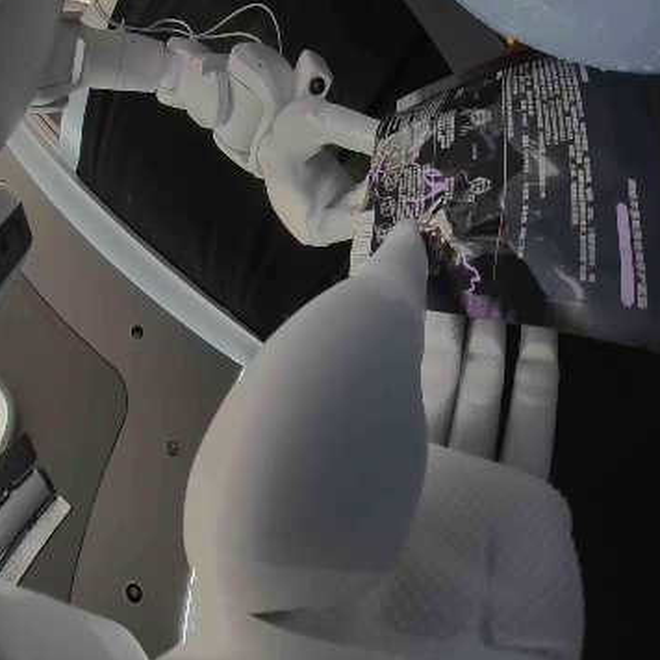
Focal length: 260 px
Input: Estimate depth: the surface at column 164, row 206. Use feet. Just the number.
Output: 4.0
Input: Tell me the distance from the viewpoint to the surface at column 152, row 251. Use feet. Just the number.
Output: 4.6
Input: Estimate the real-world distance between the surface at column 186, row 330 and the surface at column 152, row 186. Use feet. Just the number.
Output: 2.3
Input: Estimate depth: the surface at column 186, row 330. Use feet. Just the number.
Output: 4.6
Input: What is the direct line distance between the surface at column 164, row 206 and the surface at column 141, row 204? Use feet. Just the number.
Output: 0.6
